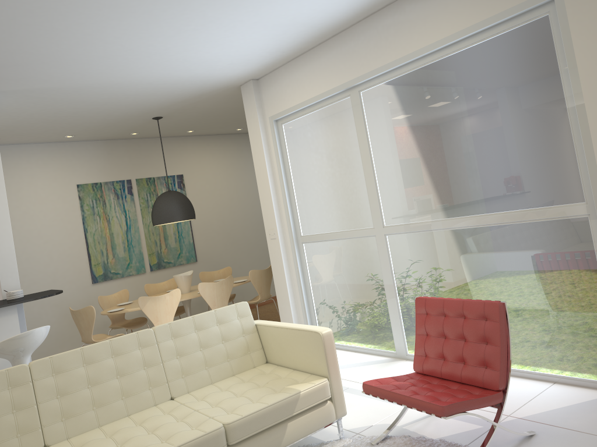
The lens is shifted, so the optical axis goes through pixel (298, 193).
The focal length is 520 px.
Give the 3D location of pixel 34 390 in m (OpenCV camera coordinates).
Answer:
(-1.56, 1.17, 3.06)

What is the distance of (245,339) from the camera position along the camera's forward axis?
12.9ft

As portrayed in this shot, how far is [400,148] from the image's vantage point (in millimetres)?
4652

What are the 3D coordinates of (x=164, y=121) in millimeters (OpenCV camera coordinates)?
(-1969, -1044, 7561)

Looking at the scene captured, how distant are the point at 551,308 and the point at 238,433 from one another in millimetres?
2372

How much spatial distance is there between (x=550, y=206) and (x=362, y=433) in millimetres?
2042

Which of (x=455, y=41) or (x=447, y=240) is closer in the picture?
(x=455, y=41)

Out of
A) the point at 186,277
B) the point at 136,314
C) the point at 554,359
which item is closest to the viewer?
the point at 554,359

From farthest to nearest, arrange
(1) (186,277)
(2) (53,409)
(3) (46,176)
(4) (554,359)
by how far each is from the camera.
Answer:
1. (3) (46,176)
2. (1) (186,277)
3. (4) (554,359)
4. (2) (53,409)

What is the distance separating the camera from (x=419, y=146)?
14.7ft

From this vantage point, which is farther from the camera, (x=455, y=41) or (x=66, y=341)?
(x=66, y=341)

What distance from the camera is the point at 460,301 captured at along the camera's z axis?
3282mm

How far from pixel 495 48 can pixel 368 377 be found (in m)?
2.93

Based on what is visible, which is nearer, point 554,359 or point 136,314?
point 554,359

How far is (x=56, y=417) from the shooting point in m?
3.07

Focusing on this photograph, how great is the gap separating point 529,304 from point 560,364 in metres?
0.46

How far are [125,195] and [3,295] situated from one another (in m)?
3.44

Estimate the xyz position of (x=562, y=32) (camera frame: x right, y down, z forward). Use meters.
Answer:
(1.73, -1.05, 3.39)

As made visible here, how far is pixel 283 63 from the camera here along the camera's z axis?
5683 millimetres

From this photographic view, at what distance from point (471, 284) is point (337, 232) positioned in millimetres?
1615

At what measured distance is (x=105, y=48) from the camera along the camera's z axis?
172 inches

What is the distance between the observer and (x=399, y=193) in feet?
15.5

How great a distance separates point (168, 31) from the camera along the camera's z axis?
13.9 feet
